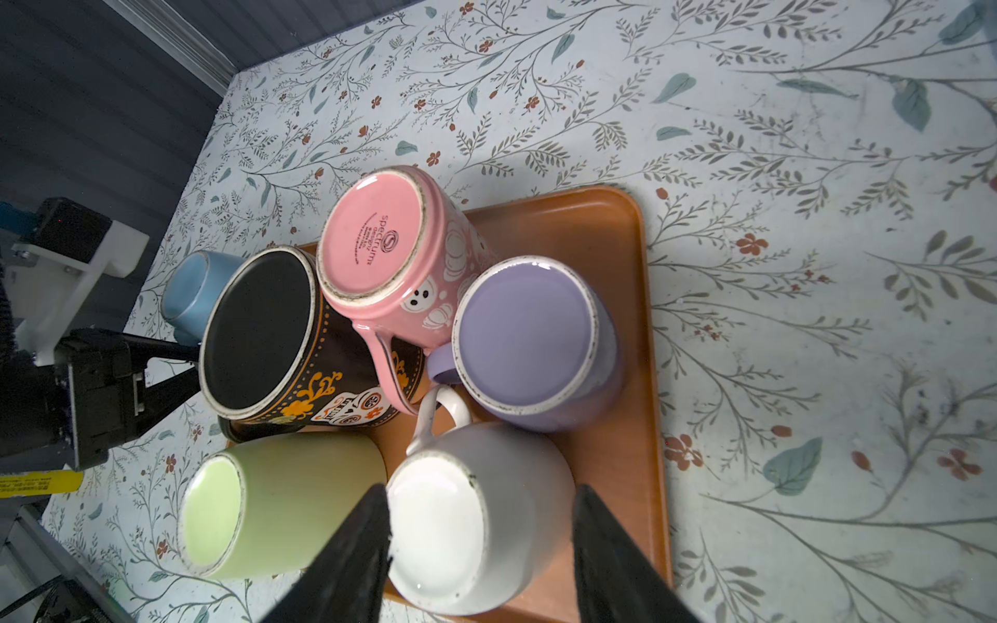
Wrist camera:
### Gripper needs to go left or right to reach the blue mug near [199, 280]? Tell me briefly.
My answer: left.

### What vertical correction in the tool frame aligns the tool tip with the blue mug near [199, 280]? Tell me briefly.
Move the gripper 0.8 in down.

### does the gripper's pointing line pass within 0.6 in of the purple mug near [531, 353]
no

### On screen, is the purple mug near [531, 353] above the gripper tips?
Yes.

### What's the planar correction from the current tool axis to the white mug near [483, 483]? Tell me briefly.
It's 0.1 in right and 1.4 in down.

